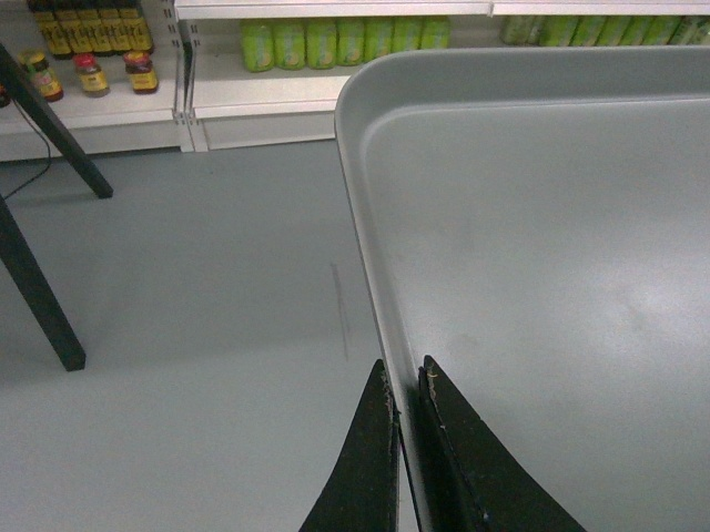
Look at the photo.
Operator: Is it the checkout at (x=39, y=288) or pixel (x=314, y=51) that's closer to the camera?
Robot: the checkout at (x=39, y=288)
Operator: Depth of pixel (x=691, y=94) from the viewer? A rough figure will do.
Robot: 0.17 m
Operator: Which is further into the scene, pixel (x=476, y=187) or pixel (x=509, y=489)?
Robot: pixel (x=476, y=187)
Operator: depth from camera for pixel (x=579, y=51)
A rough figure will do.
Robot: 0.15 m
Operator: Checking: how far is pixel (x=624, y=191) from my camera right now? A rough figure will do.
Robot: 0.14 m
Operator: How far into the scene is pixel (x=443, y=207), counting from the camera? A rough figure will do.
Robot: 0.13 m
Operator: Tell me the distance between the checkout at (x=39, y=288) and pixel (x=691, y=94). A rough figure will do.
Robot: 1.03 m
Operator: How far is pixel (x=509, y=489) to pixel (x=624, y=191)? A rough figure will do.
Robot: 0.12 m
